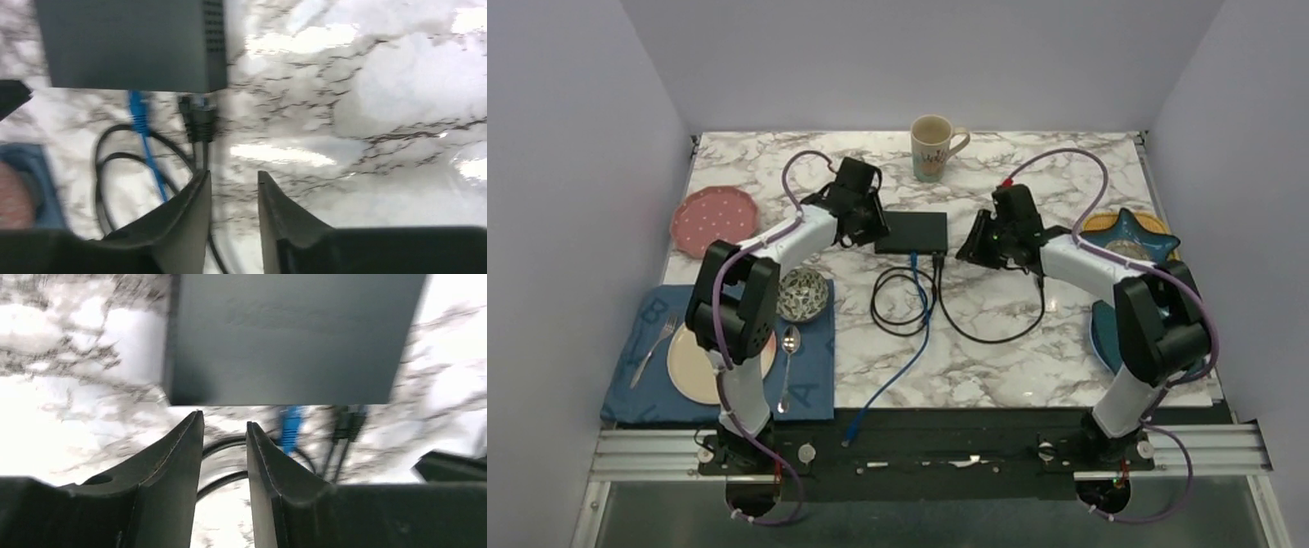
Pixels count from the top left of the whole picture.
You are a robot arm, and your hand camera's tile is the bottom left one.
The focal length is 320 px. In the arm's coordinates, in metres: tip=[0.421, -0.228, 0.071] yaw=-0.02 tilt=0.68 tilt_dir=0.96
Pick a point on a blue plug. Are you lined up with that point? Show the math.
Blue plug: at (290, 427)
Spot straight below the gripper: (205, 413)
Offset right in the picture ≈ 0.064 m
Offset up in the picture ≈ -0.026 m
Picture right, in the arm's axes = (cos(yaw), sin(yaw)) = (cos(-0.02), sin(-0.02)) = (1.000, -0.020)
Picture up, in the arm's axes = (-sin(yaw), cos(yaw)) = (0.020, 1.000)
Move = offset right · picture right + offset up · picture up = 0.064 · (1.000, -0.020) + (-0.026) · (0.020, 1.000) = (0.063, -0.027) m
Target = tip + move = (0.421, -0.228) + (0.063, -0.027) = (0.484, -0.255) m
Length of the move = √(0.063² + (-0.027)²) = 0.069 m
Lined up (within 0.02 m)? 0.069 ≥ 0.02, so no
